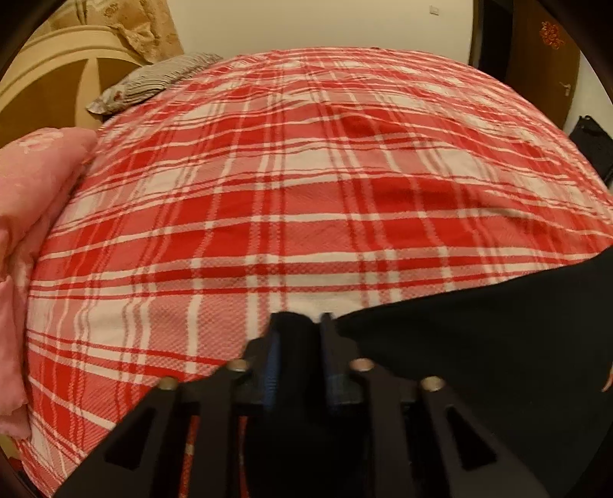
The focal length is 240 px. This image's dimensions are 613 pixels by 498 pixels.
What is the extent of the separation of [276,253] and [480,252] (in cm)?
15.0

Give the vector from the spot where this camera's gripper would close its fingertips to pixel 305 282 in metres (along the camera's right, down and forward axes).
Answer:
(0.004, -0.022, 0.008)

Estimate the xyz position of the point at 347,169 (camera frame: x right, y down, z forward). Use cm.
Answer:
(4.2, -8.1, 19.2)

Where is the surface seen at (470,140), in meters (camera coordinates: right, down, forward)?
(0.235, -0.166, 0.225)

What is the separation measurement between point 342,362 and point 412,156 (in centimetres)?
20.9

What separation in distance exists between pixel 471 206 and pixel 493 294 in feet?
0.281

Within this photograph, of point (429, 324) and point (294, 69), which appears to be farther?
point (294, 69)

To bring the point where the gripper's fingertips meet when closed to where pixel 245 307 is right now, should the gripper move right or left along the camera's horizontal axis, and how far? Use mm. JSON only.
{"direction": "left", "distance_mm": 31}

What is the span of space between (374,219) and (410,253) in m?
0.036

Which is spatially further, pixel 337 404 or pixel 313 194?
pixel 313 194

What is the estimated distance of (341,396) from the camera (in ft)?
0.210

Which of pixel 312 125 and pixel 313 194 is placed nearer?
pixel 313 194

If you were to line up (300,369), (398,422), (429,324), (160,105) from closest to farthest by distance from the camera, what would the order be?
(398,422) → (300,369) → (429,324) → (160,105)

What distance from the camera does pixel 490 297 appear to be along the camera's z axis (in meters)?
0.112

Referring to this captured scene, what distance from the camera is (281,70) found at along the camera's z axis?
0.430 m

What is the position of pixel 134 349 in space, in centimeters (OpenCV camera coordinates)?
(-11.0, 5.9, 12.0)

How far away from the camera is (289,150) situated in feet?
0.706

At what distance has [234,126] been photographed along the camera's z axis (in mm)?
259

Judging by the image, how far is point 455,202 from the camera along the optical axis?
0.527 ft

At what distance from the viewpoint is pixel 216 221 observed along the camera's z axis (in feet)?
0.562

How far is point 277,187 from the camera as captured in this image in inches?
7.35

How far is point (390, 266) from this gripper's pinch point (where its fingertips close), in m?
0.066

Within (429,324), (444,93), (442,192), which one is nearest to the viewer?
(429,324)

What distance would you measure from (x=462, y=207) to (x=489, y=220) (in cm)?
2.9

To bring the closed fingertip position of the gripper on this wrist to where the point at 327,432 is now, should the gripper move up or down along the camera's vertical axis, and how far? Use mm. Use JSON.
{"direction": "down", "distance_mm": 37}

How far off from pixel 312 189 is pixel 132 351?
0.594 feet

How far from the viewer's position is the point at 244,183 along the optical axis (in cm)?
19.4
